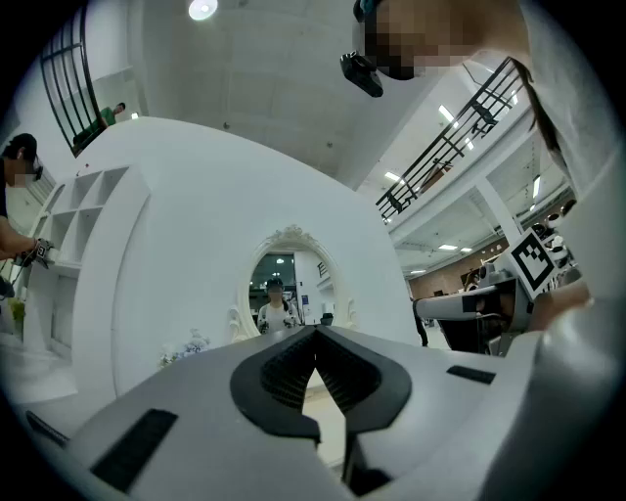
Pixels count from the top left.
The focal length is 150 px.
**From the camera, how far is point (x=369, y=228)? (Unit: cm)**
Around 115.8 cm

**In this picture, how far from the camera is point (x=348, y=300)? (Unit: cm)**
Around 76.5 cm

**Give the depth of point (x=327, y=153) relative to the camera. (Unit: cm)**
Around 406.6 cm

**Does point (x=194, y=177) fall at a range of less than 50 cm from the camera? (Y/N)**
N

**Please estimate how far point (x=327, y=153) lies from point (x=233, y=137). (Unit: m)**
Around 3.718 m

